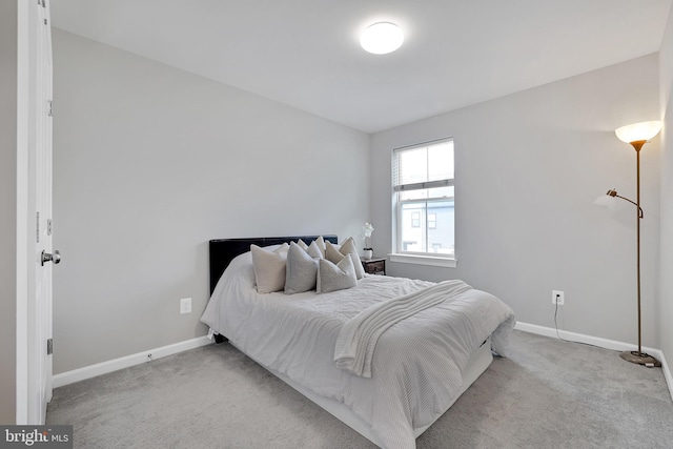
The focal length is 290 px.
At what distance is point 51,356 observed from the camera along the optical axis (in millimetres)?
1865

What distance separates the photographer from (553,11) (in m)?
1.97

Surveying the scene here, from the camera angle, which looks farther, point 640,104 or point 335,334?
point 640,104

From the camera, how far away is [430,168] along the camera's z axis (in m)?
4.00

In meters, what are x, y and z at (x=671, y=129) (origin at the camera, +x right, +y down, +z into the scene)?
(2.27, -0.64, 1.97)

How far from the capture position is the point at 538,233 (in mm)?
3072

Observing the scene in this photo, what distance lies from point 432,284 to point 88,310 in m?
2.74

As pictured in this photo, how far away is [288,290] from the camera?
243 cm

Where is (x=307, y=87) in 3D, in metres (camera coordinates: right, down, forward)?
(-0.31, -1.45, 3.09)

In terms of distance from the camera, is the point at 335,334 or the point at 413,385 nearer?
the point at 413,385

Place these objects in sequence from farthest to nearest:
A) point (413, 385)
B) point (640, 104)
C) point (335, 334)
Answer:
point (640, 104)
point (335, 334)
point (413, 385)

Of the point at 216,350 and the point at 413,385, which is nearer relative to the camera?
the point at 413,385

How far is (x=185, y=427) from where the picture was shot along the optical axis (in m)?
1.68

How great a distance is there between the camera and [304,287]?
2453 mm

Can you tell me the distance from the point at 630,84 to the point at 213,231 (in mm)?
4059

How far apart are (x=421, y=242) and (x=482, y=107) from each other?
1.84m

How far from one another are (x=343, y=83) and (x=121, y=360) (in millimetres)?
3184

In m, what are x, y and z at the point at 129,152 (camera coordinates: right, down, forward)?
(-1.72, -0.60, 2.42)

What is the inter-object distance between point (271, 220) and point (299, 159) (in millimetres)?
874

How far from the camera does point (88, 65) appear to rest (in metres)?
2.26

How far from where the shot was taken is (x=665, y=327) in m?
2.13

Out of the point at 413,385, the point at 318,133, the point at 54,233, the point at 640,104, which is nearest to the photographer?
the point at 413,385

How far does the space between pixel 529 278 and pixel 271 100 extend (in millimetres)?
3485
